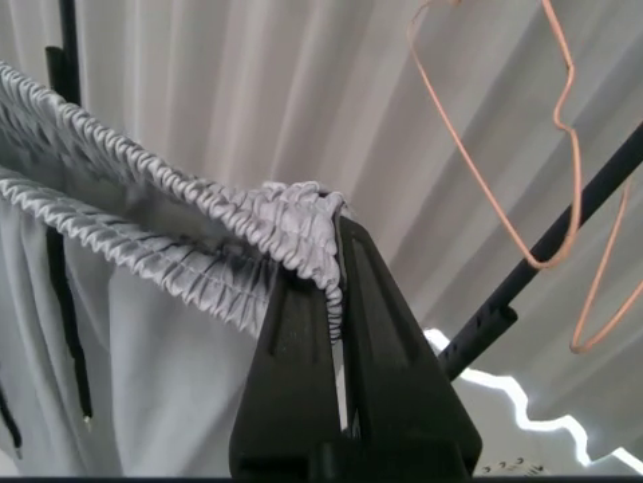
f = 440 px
[request] What is the depth value of pixel [365, 114]? Report lengths in centimetres.
[reply] 113.7
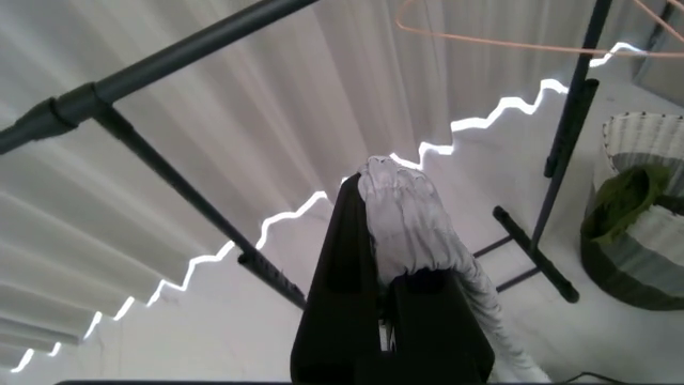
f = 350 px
[request] What is the depth value of pixel [514, 271]? Report lengths in centimetres.
[reply] 121.4
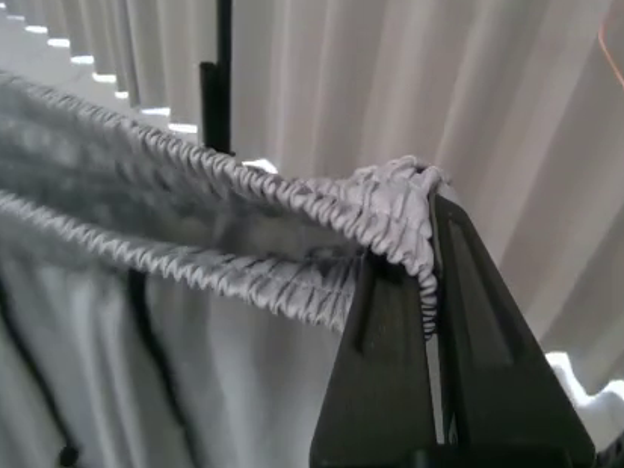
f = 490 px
[request] What is the depth value of pixel [573, 204]? Report lengths in centimetres.
[reply] 106.7
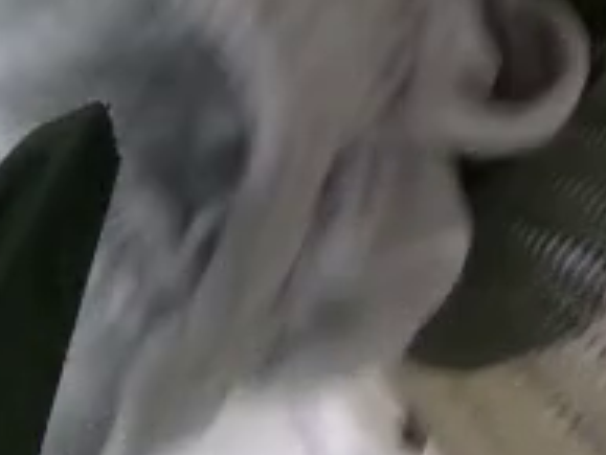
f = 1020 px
[request] What is the depth value of pixel [601, 359]? Report lengths in centimetres.
[reply] 39.0
